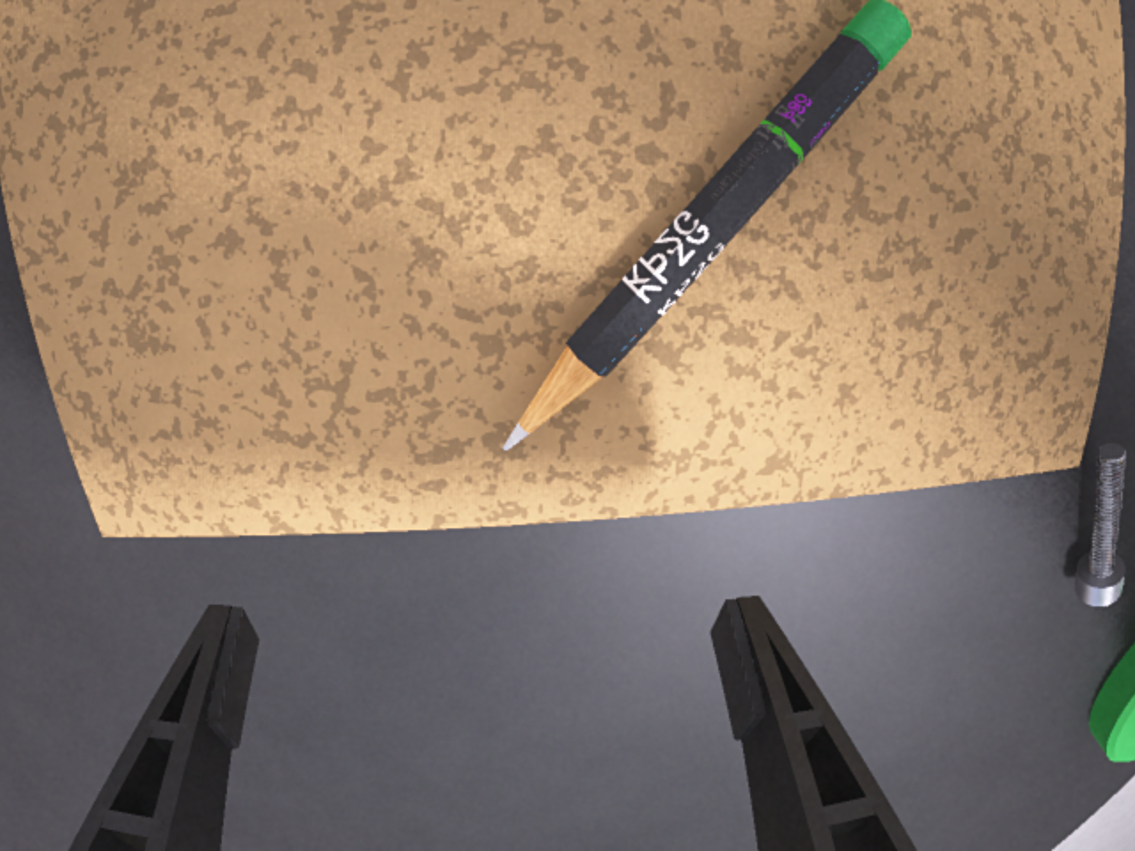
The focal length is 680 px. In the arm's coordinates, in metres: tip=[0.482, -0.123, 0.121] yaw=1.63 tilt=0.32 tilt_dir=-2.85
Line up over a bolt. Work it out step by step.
Bolt: at (1103, 564)
Going straight down, the gripper lands at: (495, 509)
Error right in the image: about 0.200 m
Error up in the image: about -0.031 m
Image right, in the arm's axes = (cos(yaw), sin(yaw)) = (cos(1.63), sin(1.63)) = (-0.059, 0.998)
Image up, in the arm's axes = (-sin(yaw), cos(yaw)) = (-0.998, -0.059)
Move = error right * image right + error up * image up = 0.200 * (-0.059, 0.998) + (-0.031) * (-0.998, -0.059) = (0.019, 0.201) m
Goal = tip + move = (0.482, -0.123) + (0.019, 0.201) = (0.501, 0.078) m
Distance to move = sqrt(0.019^2 + 0.201^2) = 0.202 m
Lined up to begin with (within 0.02 m)? 0.202 >= 0.02, so no
